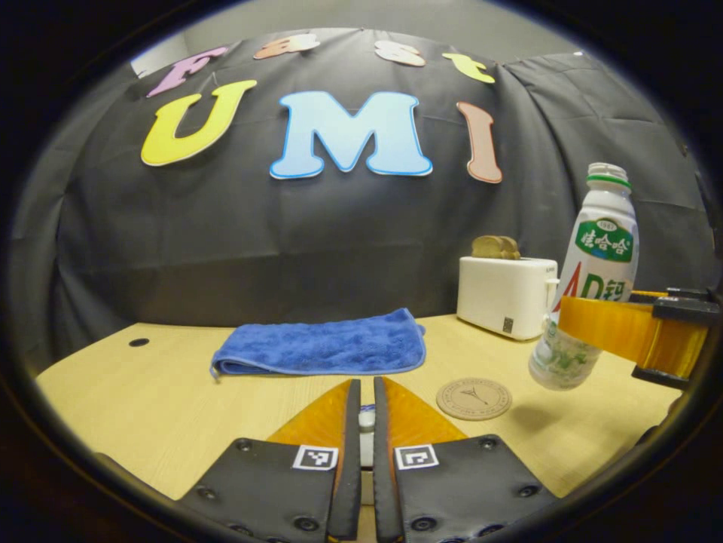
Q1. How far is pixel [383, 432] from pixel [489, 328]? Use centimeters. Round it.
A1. Just about 48cm.

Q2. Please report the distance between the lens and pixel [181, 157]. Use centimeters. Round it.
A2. Around 43cm.

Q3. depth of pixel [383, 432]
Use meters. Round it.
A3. 0.08m, roughly.

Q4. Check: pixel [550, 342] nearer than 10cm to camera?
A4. Nope

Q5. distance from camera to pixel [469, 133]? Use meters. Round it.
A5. The camera is 0.58m from pixel [469, 133].

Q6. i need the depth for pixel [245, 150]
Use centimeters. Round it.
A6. Around 50cm.

